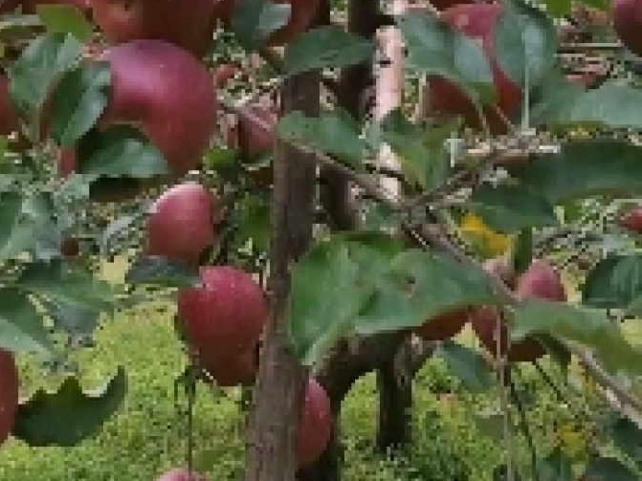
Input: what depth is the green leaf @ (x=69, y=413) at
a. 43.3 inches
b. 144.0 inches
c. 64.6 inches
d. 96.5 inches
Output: a
